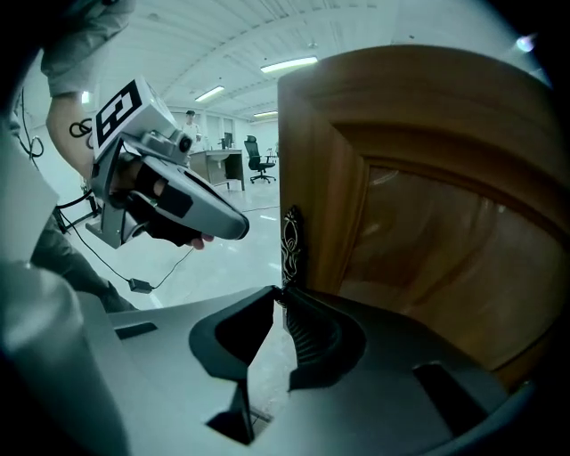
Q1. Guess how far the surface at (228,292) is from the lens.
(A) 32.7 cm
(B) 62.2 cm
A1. B

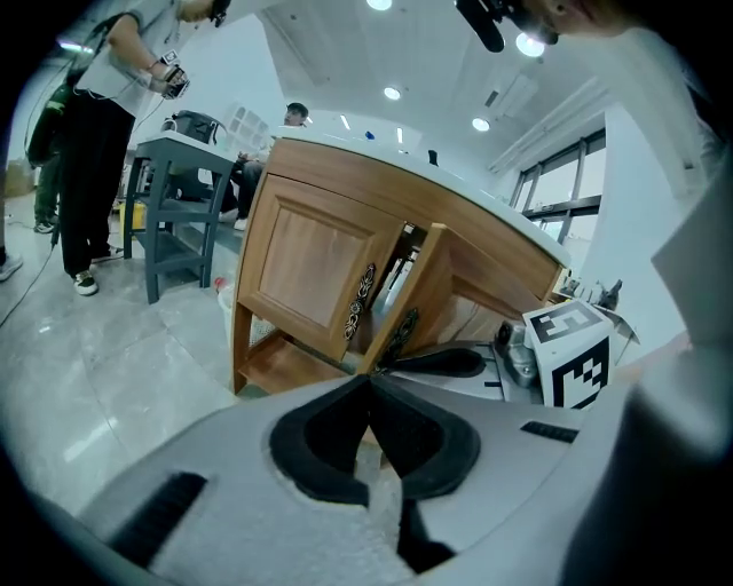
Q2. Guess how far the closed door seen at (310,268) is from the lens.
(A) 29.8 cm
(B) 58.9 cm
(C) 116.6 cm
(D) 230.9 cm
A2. A

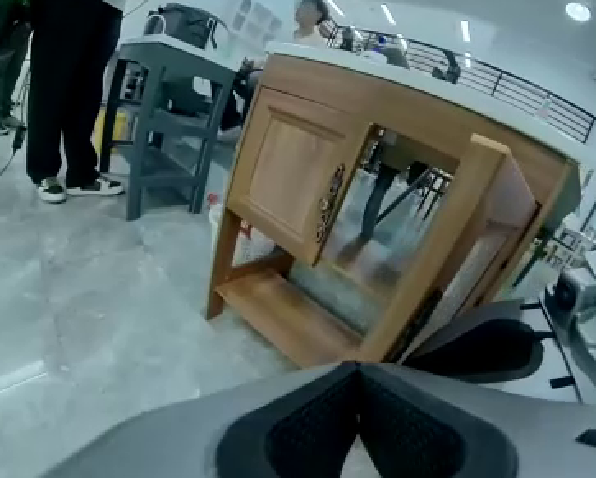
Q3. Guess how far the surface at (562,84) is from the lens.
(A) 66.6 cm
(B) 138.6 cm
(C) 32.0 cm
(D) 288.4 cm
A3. D

